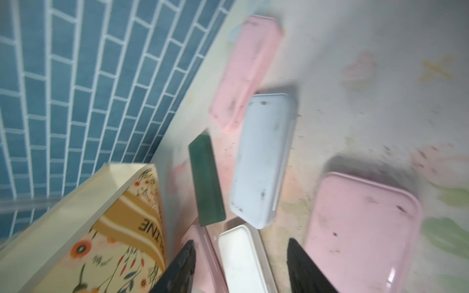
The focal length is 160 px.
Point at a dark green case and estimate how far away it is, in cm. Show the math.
Position in the image: (210, 208)
Edge pixels: (196, 137), (213, 223)
Size in pixels = √((213 - 196)² + (223 - 137)²) = 88 px
Real size ≈ 18.9 cm
Distance from the camera = focal length · real size / size in pixels = 160 · 18.9 / 88 = 34.4 cm
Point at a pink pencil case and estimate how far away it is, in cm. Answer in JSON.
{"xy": [259, 38], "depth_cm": 28.4}
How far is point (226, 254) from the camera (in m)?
0.30
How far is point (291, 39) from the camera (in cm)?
27.5
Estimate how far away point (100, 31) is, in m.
0.37
